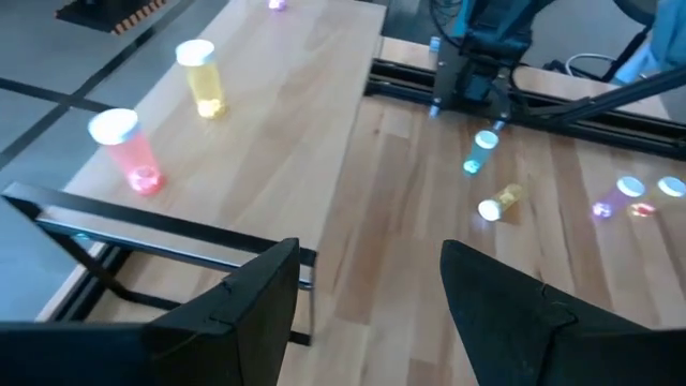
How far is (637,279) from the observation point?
0.414 meters

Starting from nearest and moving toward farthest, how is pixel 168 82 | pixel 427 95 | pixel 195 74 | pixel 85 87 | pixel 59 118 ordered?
pixel 195 74 → pixel 168 82 → pixel 427 95 → pixel 59 118 → pixel 85 87

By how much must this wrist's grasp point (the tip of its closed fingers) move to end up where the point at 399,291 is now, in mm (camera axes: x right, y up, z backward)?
(50, -86, -275)

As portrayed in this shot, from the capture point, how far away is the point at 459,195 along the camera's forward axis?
471 mm

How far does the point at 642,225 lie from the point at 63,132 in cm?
204.2

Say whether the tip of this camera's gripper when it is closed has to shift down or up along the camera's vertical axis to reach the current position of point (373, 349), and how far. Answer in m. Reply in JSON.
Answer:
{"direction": "down", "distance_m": 0.134}

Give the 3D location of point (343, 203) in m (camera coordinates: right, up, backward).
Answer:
(-0.002, -0.009, -0.450)

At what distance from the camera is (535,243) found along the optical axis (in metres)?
0.433

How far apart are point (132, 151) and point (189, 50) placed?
0.096m

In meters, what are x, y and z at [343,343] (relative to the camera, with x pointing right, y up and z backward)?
(-0.002, -0.148, -0.348)

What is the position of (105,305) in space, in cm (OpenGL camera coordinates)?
(-24.4, -11.1, -35.0)

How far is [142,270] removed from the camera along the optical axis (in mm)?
375

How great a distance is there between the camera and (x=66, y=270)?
3.896 ft

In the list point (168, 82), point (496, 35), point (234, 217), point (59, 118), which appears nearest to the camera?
point (234, 217)

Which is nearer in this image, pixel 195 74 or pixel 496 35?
pixel 195 74

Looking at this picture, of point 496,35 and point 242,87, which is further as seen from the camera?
point 496,35

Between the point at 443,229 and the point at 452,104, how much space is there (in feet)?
0.756

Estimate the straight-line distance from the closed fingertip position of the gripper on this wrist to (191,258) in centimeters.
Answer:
17.3

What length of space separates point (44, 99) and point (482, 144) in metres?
2.108

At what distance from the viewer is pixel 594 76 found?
1954mm

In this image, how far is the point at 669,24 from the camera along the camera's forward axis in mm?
1418

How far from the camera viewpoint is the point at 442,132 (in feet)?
1.783

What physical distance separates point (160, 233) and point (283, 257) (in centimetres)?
18.9

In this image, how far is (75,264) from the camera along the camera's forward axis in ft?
3.937

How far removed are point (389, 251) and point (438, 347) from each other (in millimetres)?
116

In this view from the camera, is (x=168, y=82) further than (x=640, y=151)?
No

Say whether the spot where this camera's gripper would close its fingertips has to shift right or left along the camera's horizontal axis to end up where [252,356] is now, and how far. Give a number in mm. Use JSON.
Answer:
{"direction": "left", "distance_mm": 28}
